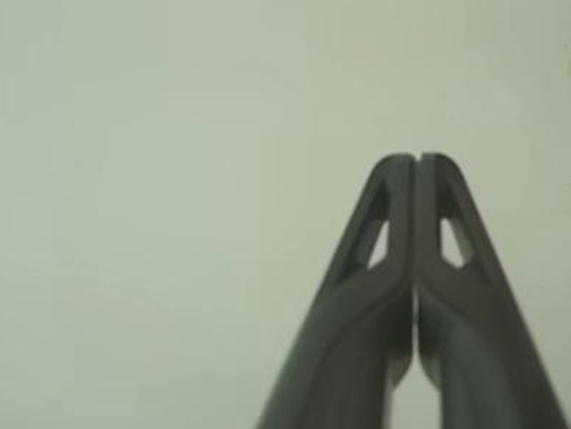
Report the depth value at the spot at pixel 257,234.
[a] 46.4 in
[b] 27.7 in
[b]
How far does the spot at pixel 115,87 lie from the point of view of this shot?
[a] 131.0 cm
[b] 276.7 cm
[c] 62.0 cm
[c]
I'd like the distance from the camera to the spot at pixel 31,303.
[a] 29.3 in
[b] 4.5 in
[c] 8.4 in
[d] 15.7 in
[a]
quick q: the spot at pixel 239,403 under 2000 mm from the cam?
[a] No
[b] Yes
[b]
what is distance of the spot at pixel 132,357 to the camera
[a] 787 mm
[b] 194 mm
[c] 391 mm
[a]
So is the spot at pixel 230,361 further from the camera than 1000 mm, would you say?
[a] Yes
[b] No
[b]
